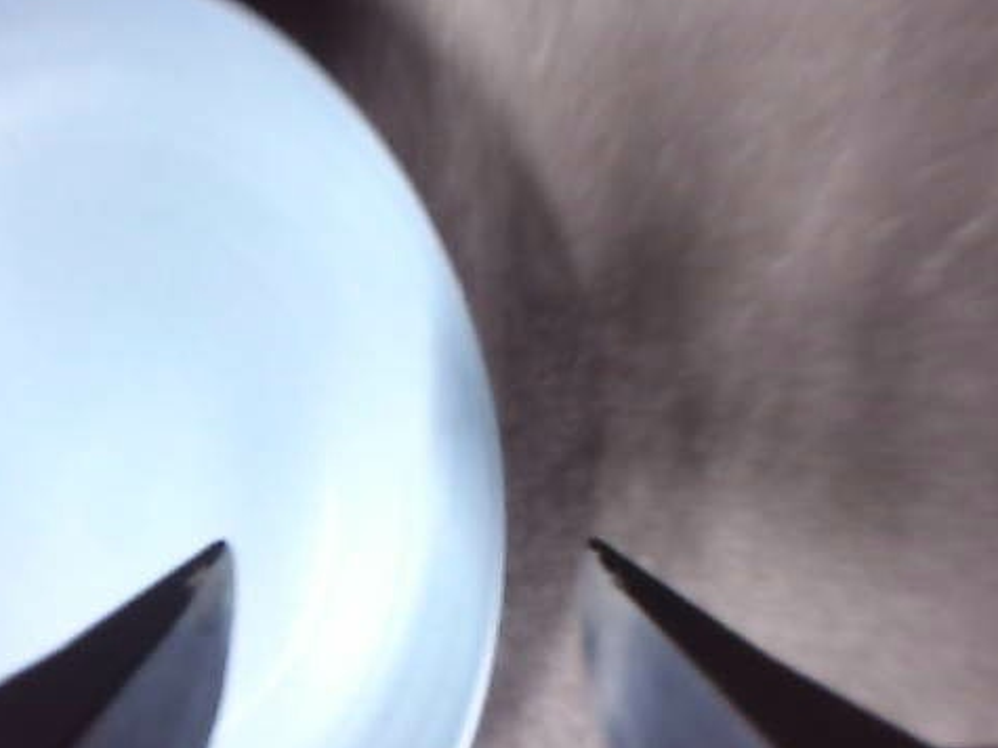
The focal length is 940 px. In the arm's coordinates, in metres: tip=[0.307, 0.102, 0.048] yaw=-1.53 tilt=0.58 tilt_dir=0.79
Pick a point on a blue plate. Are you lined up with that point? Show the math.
Blue plate: at (80, 362)
Where the gripper would land: (512, 530)
Error right in the image ≈ -0.101 m
Error up in the image ≈ 0.032 m
Image right, in the arm's axes = (cos(yaw), sin(yaw)) = (cos(-1.53), sin(-1.53)) = (0.041, -0.999)
Image up, in the arm's axes = (-sin(yaw), cos(yaw)) = (0.999, 0.041)
Move = error right × image right + error up × image up = -0.101 × (0.041, -0.999) + 0.032 × (0.999, 0.041) = (0.028, 0.102) m
New position = tip + move = (0.307, 0.102) + (0.028, 0.102) = (0.335, 0.204) m
Distance to move = √(0.028² + 0.102²) = 0.106 m
Lined up (within 0.02 m)? 0.106 ≥ 0.02, so no
